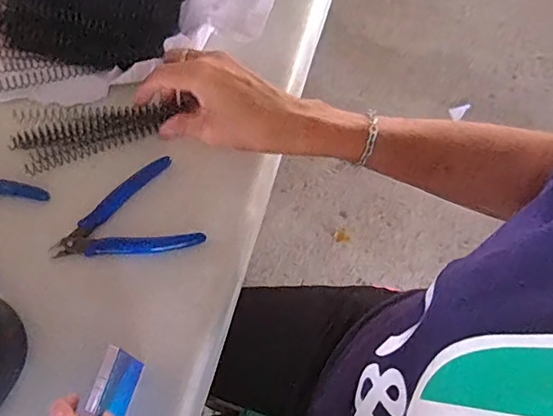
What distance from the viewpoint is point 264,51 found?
49.2 centimetres

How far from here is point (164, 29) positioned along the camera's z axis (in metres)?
0.46

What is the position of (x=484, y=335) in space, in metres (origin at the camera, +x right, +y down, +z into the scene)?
(0.107, 0.068, 0.274)

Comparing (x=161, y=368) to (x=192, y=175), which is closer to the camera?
(x=161, y=368)

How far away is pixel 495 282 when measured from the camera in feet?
0.94

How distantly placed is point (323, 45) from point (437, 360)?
4.267 ft

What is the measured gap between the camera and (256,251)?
122.3 cm

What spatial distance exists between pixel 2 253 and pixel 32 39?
0.20 metres

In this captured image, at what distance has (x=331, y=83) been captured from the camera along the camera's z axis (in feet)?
4.69

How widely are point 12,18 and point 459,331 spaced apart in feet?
1.45

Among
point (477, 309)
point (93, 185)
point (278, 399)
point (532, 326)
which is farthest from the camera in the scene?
point (278, 399)

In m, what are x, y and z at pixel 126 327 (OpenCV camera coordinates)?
(-0.119, 0.094, 0.377)

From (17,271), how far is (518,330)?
0.35 meters

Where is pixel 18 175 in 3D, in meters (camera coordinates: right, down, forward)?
(-0.220, -0.029, 0.405)

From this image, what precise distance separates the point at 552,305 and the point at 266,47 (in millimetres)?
345

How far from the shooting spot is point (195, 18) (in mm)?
458

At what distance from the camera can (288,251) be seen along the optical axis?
1.25 meters

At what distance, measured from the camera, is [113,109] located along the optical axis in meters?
0.43

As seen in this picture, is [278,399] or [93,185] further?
[278,399]

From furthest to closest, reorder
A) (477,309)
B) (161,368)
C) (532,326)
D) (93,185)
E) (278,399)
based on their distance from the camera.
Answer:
(278,399)
(93,185)
(161,368)
(477,309)
(532,326)

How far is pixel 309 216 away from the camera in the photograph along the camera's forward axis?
1302mm

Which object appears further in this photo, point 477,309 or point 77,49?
point 77,49

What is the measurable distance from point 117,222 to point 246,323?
28.0 cm
